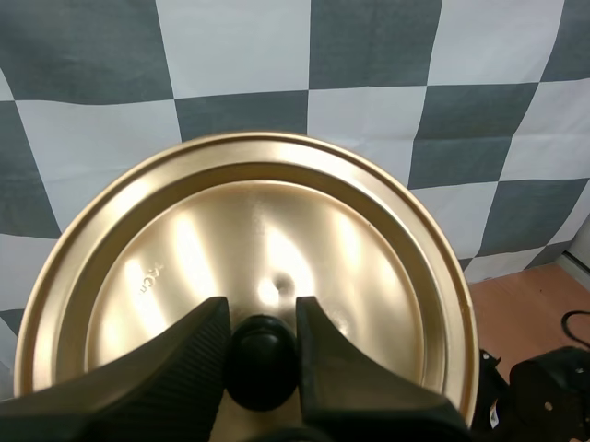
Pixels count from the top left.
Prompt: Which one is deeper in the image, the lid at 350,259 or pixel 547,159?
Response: pixel 547,159

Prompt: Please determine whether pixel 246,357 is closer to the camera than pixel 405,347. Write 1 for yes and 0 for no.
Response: 1

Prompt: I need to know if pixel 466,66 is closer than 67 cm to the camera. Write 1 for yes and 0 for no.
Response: 1

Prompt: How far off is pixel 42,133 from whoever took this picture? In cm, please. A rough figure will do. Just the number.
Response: 37

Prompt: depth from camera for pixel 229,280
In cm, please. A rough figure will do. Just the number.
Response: 15

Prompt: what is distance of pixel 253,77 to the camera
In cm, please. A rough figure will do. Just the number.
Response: 41

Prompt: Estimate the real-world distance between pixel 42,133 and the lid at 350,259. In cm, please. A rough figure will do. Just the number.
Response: 38

